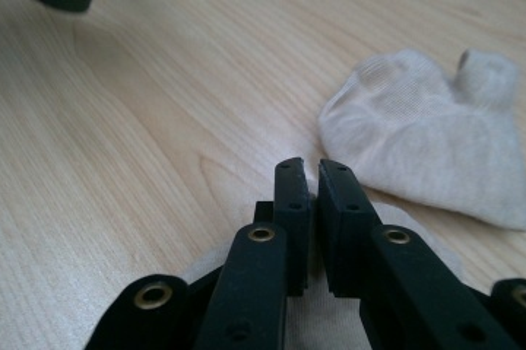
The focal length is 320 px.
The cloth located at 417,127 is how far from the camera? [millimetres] 137 mm
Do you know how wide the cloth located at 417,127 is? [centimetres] 8.8 cm
